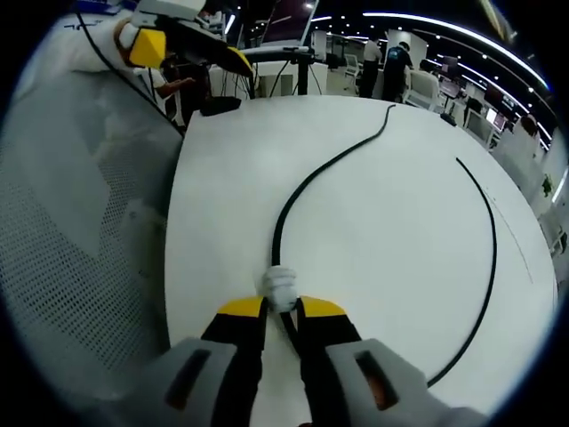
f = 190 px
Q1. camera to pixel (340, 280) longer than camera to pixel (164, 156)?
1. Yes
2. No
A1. 2

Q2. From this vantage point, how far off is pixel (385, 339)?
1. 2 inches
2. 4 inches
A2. 2

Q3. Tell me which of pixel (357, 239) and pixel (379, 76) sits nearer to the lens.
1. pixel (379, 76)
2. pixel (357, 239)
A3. 2

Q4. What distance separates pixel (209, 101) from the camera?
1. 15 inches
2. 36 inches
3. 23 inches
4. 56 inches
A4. 1

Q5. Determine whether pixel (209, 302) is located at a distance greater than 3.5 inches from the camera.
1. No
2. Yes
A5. 2

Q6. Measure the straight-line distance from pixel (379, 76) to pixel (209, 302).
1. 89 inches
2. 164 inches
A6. 2

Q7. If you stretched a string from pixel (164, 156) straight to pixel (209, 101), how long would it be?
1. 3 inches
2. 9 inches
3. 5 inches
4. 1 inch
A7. 2

